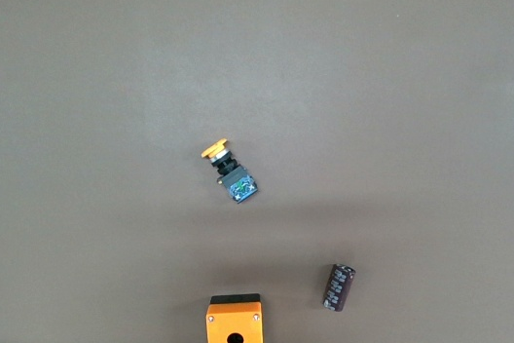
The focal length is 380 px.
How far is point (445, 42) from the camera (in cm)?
48.7
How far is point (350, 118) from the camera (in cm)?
50.2
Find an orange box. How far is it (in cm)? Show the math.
Pixel: (235, 316)
Endpoints: (207, 332), (262, 329)
Span in the image = √((262 − 207)² + (332 − 329)²) = 55 px
Physical span ≈ 7.2 cm
Depth = focal length × physical span / span in the image = 380 × 7.2 / 55 = 49.7 cm
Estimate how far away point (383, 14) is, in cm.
47.6
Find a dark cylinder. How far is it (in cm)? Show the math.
Pixel: (343, 275)
Endpoints: (330, 309), (345, 265)
Span in the image = √((345 − 330)² + (309 − 265)²) = 46 px
Physical span ≈ 6.8 cm
Depth = focal length × physical span / span in the image = 380 × 6.8 / 46 = 56.2 cm
